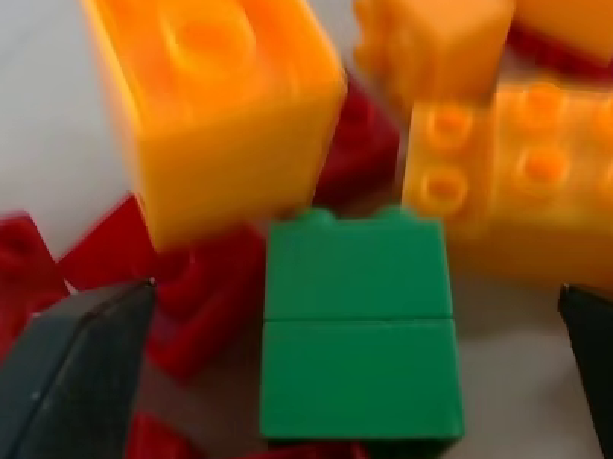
**How far off is the green block at (374, 269) from whoever took this picture? Give it in m. Roughly is fine. Answer in JSON.**
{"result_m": 0.10}

**Report the longest visible dimension of the green block at (374, 269). Give it in m. Roughly is fine. Answer in JSON.**
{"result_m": 0.03}

